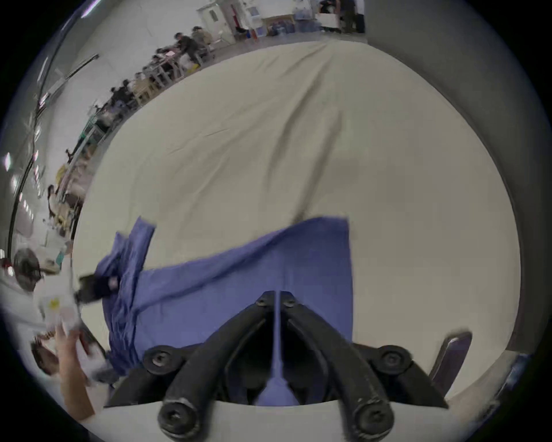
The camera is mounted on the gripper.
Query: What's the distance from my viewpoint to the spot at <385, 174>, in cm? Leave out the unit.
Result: 19.8
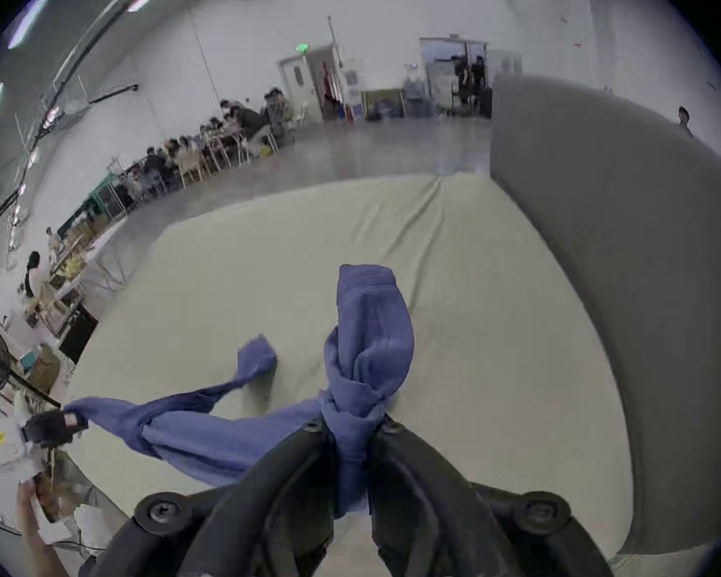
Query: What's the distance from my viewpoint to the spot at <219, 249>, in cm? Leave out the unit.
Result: 94.0
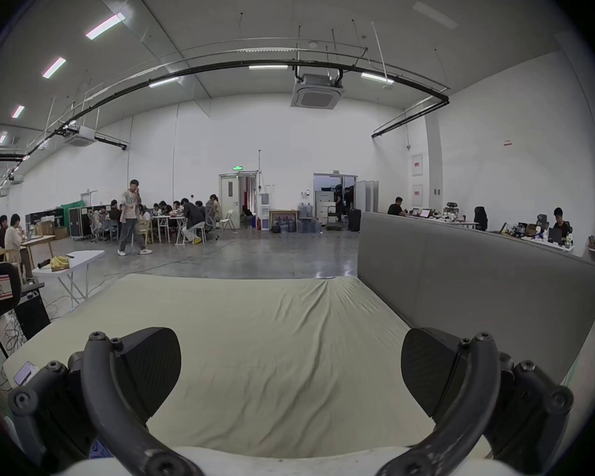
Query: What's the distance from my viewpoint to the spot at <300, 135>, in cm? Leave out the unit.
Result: 649.1
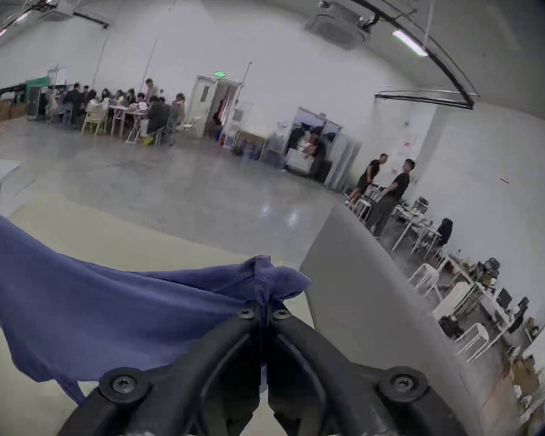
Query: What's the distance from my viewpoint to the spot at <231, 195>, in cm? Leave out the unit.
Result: 316.0
